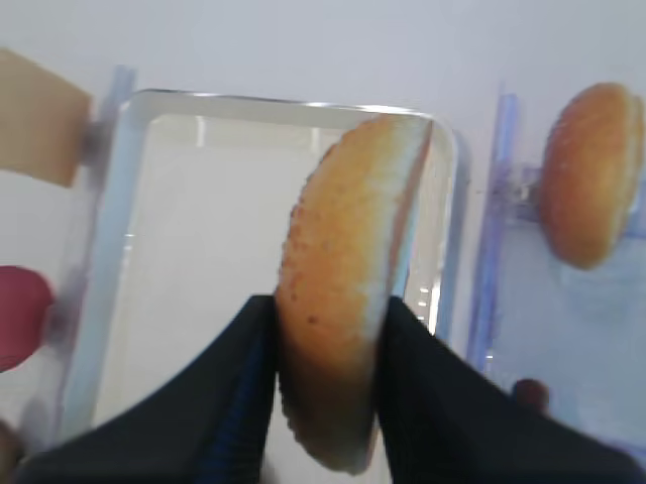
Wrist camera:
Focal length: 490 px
Let me know whether the spot at x=127, y=338 is farther from the camera than 16 cm. Return a boolean.
True
Tell which is farther away: the spot at x=223, y=285 or the spot at x=179, y=457.
spot at x=223, y=285
Are the camera and the spot at x=570, y=228 less than 54 cm apart? Return a boolean.
True
So how far away from us is the spot at x=27, y=424 in this picture? In cm, please. Digits only.
38.5
